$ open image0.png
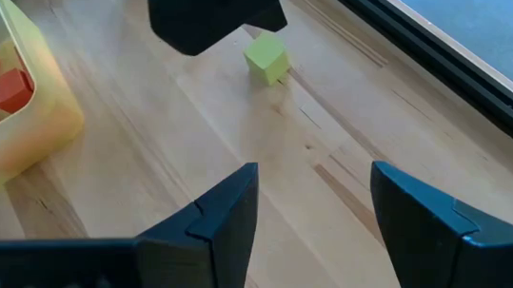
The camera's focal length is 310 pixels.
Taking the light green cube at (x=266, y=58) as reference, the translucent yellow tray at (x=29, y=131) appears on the left side in the photo.
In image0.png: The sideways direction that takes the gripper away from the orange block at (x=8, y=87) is right.
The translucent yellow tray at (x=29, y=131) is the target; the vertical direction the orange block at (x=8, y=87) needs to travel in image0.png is down.
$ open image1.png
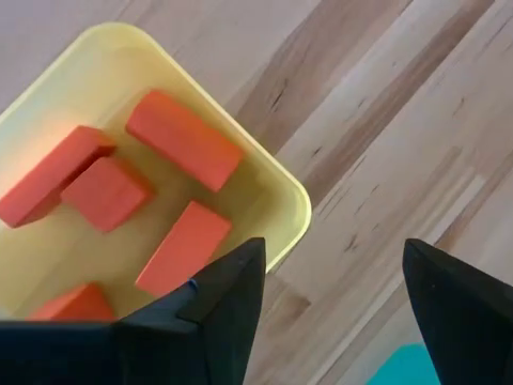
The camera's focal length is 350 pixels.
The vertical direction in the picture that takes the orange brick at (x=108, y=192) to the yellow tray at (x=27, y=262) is down.
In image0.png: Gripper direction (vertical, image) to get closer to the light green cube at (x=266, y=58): up.
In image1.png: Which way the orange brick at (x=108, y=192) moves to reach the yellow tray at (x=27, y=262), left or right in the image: left.
